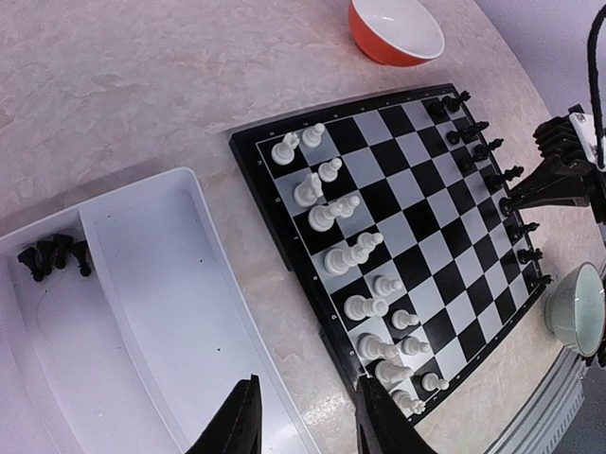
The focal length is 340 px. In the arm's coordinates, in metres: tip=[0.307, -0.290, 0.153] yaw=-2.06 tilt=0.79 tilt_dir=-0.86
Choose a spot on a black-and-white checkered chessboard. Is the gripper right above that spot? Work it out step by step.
Black-and-white checkered chessboard: pixel (447, 246)
Spot straight below the gripper: (239, 350)
Error right in the image ≈ 0.184 m
Error up in the image ≈ 0.082 m
Image right, in the arm's axes = (cos(yaw), sin(yaw)) = (cos(-2.06), sin(-2.06)) = (-0.470, -0.883)
Image up, in the arm's axes = (-sin(yaw), cos(yaw)) = (0.883, -0.470)
Move = error right × image right + error up × image up = 0.184 × (-0.470, -0.883) + 0.082 × (0.883, -0.470) = (-0.014, -0.201) m
New position = tip + move = (0.307, -0.290) + (-0.014, -0.201) = (0.293, -0.491) m
Length of the move = √((-0.014)² + (-0.201)²) = 0.201 m
Lined up (within 0.02 m)? 0.201 ≥ 0.02, so no
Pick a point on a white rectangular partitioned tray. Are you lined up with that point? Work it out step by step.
White rectangular partitioned tray: pixel (123, 357)
Spot straight below the gripper: (239, 350)
Error right in the image ≈ -0.083 m
Error up in the image ≈ -0.008 m
Image right, in the arm's axes = (cos(yaw), sin(yaw)) = (cos(-2.06), sin(-2.06)) = (-0.470, -0.883)
Image up, in the arm's axes = (-sin(yaw), cos(yaw)) = (0.883, -0.470)
Move = error right × image right + error up × image up = -0.083 × (-0.470, -0.883) + (-0.008) × (0.883, -0.470) = (0.032, 0.077) m
New position = tip + move = (0.307, -0.290) + (0.032, 0.077) = (0.339, -0.213) m
Length of the move = √(0.032² + 0.077²) = 0.083 m
Lined up (within 0.02 m)? 0.083 ≥ 0.02, so no
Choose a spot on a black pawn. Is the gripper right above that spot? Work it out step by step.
Black pawn: pixel (26, 257)
Spot straight below the gripper: (239, 350)
Error right in the image ≈ -0.159 m
Error up in the image ≈ 0.055 m
Image right, in the arm's axes = (cos(yaw), sin(yaw)) = (cos(-2.06), sin(-2.06)) = (-0.470, -0.883)
Image up, in the arm's axes = (-sin(yaw), cos(yaw)) = (0.883, -0.470)
Move = error right × image right + error up × image up = -0.159 × (-0.470, -0.883) + 0.055 × (0.883, -0.470) = (0.123, 0.115) m
New position = tip + move = (0.307, -0.290) + (0.123, 0.115) = (0.430, -0.175) m
Length of the move = √(0.123² + 0.115²) = 0.168 m
Lined up (within 0.02 m)? 0.168 ≥ 0.02, so no
